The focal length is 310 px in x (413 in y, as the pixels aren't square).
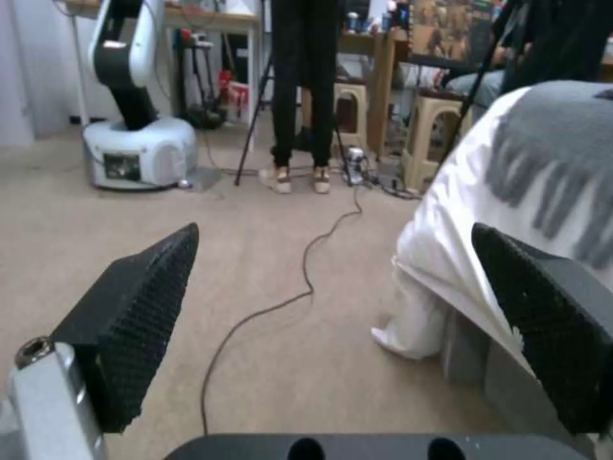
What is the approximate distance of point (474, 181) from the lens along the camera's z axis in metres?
0.620

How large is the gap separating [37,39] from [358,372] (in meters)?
3.314

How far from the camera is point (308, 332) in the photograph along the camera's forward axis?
0.922m

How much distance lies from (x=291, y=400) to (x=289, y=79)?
53.47 inches

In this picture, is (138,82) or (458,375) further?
(138,82)

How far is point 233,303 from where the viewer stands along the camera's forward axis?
100.6 cm

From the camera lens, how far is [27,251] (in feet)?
3.813

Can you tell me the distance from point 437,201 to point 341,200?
114.2cm

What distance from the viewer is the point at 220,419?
2.230 feet

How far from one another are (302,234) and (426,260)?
0.797m

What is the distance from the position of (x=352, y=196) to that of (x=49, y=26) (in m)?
2.894

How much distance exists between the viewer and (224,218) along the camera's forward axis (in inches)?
59.52

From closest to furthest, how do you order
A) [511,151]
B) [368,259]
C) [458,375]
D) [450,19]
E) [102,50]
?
[511,151], [458,375], [368,259], [102,50], [450,19]

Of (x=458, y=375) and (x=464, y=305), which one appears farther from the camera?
(x=458, y=375)

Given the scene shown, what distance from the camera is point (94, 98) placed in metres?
2.854

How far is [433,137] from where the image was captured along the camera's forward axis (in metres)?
2.059

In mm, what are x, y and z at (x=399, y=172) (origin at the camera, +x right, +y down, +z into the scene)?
(664, -311, 2277)

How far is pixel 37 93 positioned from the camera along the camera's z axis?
8.486ft

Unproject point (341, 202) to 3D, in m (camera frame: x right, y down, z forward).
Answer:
(0.190, -0.119, 1.808)

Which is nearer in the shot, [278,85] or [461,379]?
[461,379]

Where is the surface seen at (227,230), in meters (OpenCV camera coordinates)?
(-0.370, 0.002, 1.413)

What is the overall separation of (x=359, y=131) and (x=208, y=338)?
2120mm

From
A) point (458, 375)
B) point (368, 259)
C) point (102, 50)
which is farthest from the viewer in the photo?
point (102, 50)
